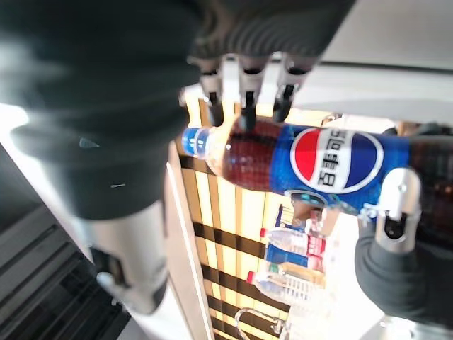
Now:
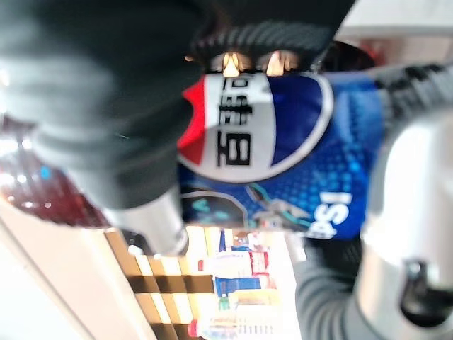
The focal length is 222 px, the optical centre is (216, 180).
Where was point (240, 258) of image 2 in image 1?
[298, 237]
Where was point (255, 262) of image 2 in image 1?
[312, 245]
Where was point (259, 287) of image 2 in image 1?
[305, 265]
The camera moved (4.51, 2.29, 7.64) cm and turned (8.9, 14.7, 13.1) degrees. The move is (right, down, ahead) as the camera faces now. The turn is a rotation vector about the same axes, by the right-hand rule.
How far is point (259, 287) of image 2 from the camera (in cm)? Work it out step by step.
Same point in image 1: (305, 265)
Lens distortion: small
Corrected for the turn = (305, 265) rotated by (-8.9, -14.7, -13.1) degrees = (268, 282)
Parallax in x = 268 - 259 = 9 px, too small to triangulate
Estimated depth ≈ 59.9 cm
